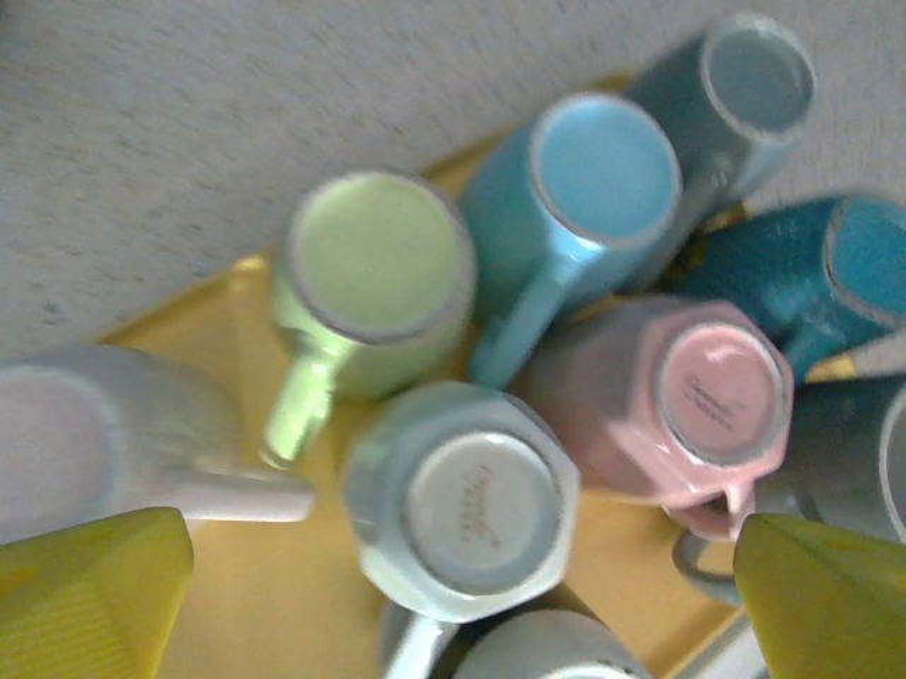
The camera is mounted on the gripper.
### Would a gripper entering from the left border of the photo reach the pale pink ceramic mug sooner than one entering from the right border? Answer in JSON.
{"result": "no"}

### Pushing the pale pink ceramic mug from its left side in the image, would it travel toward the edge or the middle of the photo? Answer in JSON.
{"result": "the edge"}

